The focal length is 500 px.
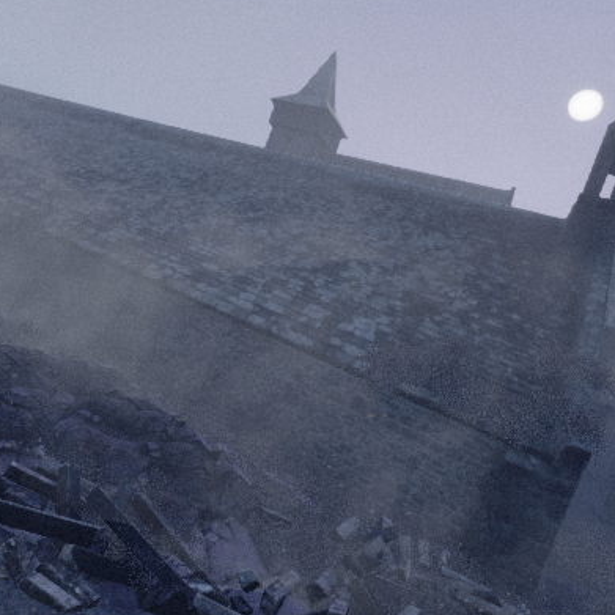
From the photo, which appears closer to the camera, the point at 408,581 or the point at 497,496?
the point at 408,581

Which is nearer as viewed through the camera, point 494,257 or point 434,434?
point 434,434

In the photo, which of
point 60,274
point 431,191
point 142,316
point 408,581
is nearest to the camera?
point 408,581

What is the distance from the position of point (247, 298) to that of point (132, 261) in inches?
158

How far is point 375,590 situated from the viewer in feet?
24.5

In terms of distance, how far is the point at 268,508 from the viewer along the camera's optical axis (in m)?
8.85

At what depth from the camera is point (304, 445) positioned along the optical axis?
40.3 ft

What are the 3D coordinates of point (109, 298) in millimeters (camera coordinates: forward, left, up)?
(15034, 6119, 315)

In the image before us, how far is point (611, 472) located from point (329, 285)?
62.0 ft

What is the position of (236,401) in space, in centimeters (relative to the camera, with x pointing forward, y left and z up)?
(1307, 187, -241)

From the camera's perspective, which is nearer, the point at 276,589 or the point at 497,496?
the point at 276,589

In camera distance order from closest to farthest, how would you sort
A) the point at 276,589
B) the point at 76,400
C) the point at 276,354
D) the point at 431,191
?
the point at 276,589 → the point at 76,400 → the point at 276,354 → the point at 431,191

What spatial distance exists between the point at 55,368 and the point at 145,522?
5.28m

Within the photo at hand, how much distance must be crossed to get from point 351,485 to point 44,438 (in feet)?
22.1

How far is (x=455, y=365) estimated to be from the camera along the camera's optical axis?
11586 millimetres

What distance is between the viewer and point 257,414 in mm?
12822

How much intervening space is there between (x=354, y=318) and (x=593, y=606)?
7708 millimetres

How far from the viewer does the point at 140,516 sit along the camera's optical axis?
7017 millimetres

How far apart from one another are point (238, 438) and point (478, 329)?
6433mm

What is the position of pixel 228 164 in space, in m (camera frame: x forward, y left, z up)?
(20.24, 3.27, 5.94)

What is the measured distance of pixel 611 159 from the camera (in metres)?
15.7

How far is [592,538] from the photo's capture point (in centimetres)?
1543

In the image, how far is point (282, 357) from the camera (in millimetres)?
12727
